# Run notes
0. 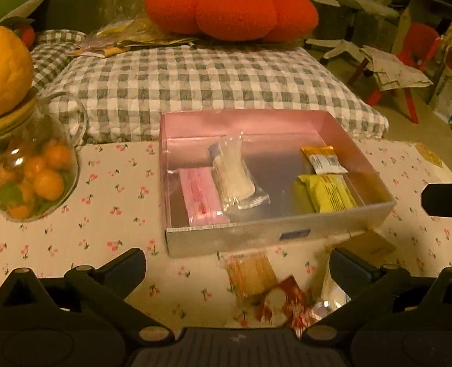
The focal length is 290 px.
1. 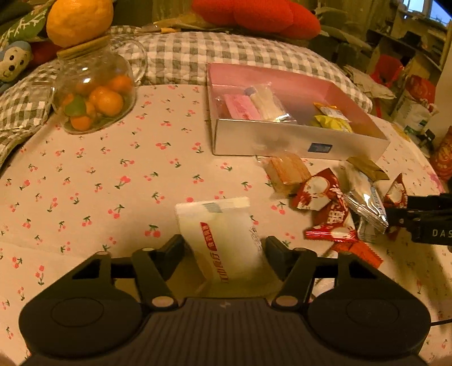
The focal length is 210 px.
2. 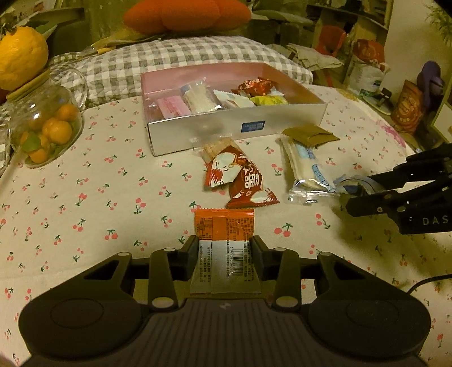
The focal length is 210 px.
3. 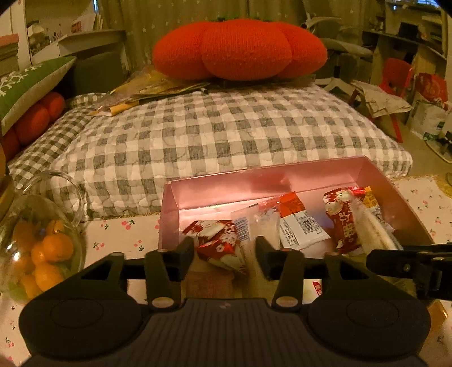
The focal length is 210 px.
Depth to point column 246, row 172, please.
22.3cm
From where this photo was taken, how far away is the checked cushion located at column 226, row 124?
25.2cm
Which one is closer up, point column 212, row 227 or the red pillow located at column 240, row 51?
point column 212, row 227
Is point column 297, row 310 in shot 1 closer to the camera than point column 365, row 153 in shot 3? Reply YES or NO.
YES
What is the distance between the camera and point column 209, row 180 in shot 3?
22.2cm
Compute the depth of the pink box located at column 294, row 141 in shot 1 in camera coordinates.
21.9cm
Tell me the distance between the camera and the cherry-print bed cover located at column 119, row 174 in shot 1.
20.3cm
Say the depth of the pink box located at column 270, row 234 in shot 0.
26.8cm
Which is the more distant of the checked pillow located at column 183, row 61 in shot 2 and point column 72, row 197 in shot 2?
the checked pillow located at column 183, row 61 in shot 2
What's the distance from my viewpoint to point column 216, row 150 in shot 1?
22.2cm
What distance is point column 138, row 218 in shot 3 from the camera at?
23.9cm
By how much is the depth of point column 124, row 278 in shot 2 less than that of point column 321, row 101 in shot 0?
36.1cm
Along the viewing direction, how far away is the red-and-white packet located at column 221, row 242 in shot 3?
16.8cm
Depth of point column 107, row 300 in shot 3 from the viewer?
5.4cm
